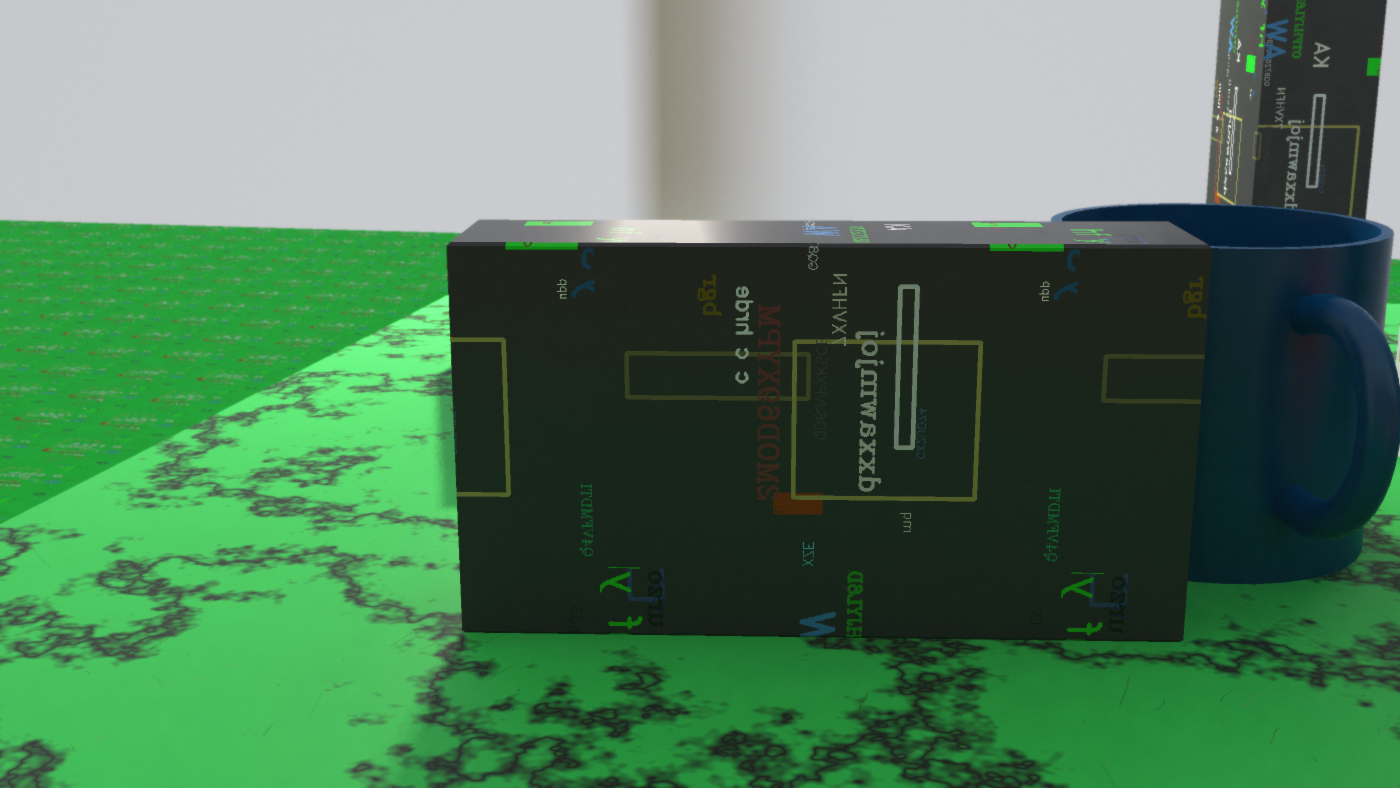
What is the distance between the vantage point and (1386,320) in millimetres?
756

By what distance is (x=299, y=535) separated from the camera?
461mm

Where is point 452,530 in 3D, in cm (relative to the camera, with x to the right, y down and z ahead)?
(-7.1, 3.9, 46.5)

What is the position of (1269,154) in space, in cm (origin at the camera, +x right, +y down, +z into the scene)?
(21.1, -8.9, 59.7)

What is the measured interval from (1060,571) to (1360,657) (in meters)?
0.071

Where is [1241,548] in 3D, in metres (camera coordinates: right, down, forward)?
(0.141, 0.040, 0.419)

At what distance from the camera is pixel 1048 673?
14.44 inches

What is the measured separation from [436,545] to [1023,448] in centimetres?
17.1

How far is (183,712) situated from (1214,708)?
0.730 ft

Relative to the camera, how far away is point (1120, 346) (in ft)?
1.202

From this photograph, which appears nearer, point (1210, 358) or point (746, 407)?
point (746, 407)

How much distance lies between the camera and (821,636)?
38.7cm

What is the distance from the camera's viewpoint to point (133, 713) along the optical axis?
34.8 cm

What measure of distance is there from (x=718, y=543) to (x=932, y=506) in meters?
0.051

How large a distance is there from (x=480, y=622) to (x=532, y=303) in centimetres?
8.0

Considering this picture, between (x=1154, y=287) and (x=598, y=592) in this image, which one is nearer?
(x=1154, y=287)

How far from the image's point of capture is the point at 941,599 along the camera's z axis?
383 millimetres

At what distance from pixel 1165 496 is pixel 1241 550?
5.8 cm

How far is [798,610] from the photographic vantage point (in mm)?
385

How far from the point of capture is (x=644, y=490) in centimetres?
38.0
